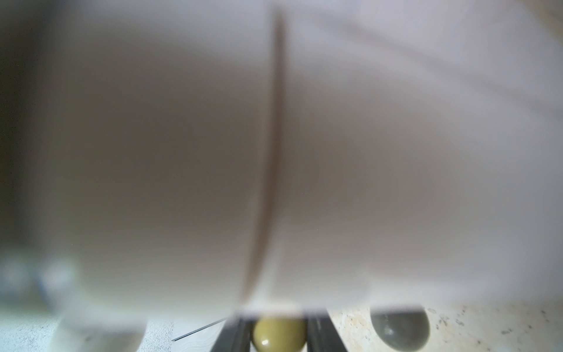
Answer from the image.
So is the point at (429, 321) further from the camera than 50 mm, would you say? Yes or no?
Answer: Yes
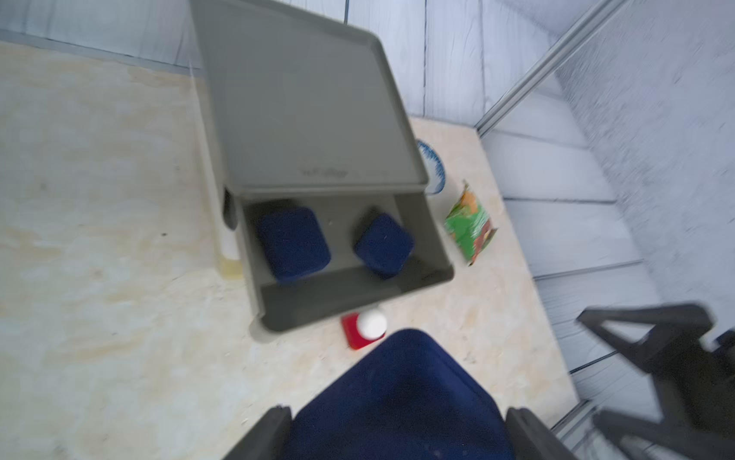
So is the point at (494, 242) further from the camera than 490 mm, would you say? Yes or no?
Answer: Yes
